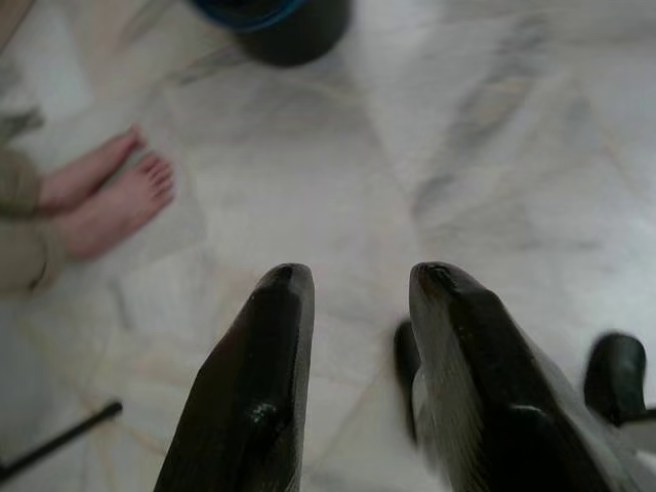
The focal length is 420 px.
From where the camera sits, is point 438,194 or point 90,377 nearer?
point 438,194

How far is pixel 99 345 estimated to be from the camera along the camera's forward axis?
2.617 feet

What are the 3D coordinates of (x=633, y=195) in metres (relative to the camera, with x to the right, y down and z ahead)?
(0.448, -0.072, 0.616)

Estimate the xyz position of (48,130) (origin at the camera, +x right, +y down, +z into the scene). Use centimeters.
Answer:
(-57.4, -23.0, 84.1)

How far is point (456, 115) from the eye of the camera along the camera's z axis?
0.673 m

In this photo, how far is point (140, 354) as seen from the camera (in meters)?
0.772

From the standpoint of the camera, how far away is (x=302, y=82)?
79.1 cm

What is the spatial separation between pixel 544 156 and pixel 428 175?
0.580 ft

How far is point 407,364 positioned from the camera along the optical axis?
0.642 meters

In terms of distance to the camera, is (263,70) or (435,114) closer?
(435,114)

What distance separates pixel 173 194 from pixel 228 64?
0.280 m

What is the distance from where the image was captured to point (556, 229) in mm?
629

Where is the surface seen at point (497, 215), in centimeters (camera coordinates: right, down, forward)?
(25.6, -4.4, 64.4)

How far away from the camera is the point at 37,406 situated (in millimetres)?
820

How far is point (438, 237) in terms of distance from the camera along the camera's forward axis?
0.655 meters

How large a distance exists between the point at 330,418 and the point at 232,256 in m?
0.313

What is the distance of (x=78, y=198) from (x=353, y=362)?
56.6 cm

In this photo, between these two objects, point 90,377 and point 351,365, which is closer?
point 351,365

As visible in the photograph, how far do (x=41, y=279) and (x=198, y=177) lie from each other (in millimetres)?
300

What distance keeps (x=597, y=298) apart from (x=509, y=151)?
25.5 cm

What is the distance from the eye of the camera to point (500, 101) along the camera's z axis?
2.176ft
